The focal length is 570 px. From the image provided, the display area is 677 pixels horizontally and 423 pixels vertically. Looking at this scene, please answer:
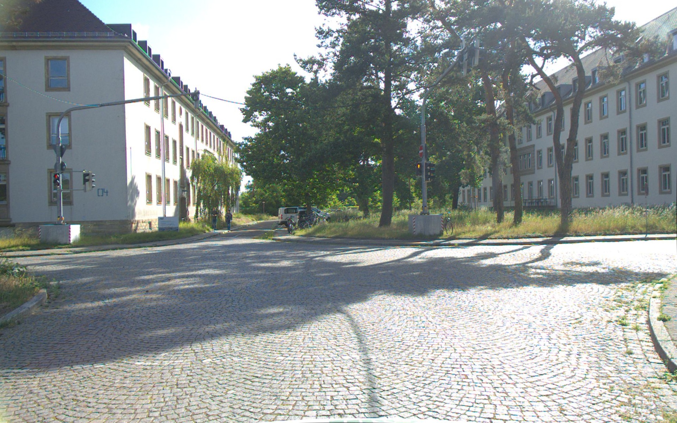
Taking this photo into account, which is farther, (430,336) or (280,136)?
(280,136)

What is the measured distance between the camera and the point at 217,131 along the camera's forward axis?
75.7 meters

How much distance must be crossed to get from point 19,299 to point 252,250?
12.2 metres

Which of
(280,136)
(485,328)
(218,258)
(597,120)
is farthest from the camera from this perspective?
(597,120)

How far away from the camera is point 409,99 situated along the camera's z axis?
3630cm

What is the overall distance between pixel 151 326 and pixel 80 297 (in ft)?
13.0

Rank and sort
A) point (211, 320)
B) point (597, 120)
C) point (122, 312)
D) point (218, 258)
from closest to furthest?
point (211, 320), point (122, 312), point (218, 258), point (597, 120)

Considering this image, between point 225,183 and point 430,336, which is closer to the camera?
point 430,336

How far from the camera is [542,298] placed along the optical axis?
9549 millimetres

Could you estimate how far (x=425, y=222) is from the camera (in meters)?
26.7

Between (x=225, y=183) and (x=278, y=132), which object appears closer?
(x=278, y=132)

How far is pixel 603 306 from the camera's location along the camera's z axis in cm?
876

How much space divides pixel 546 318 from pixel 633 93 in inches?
1895

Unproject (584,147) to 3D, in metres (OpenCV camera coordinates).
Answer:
(24.42, -5.86, 57.77)

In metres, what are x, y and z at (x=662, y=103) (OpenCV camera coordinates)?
(25.31, -7.94, 45.32)

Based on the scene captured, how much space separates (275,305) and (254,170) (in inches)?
1444

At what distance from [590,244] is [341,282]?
1299 centimetres

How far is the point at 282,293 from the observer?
406 inches

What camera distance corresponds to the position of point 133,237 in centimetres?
3444

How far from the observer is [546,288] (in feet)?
34.7

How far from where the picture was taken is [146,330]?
7393 millimetres

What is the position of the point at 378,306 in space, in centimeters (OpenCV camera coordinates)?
(54, 146, 884)

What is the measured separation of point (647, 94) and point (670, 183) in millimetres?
7708
